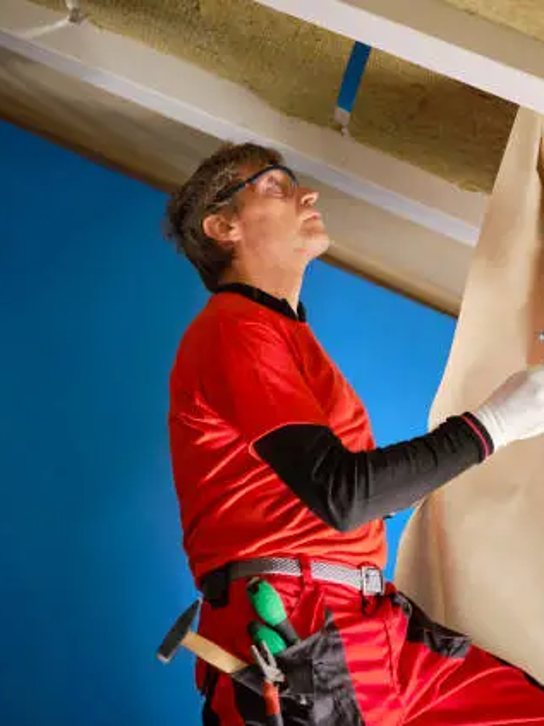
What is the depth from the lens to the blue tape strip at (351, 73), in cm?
145.0
